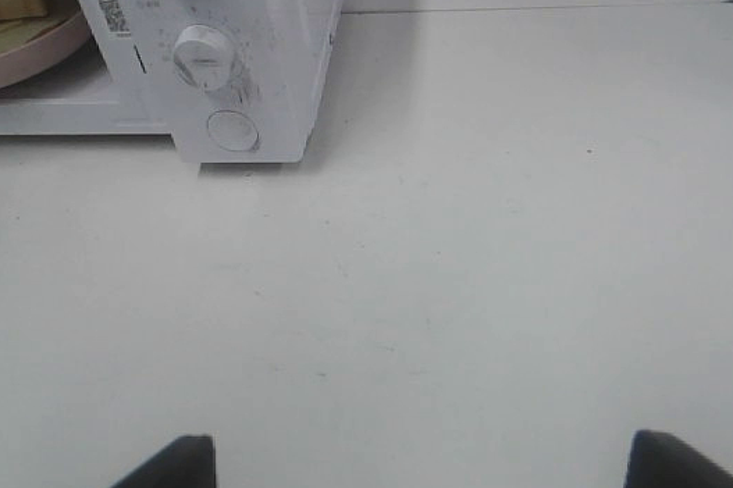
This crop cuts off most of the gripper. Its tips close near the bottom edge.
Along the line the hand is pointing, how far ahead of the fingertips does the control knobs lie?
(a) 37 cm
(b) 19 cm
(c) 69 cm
(a) 37 cm
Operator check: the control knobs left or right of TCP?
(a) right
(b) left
(b) left
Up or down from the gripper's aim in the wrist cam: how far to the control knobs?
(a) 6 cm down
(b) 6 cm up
(b) 6 cm up
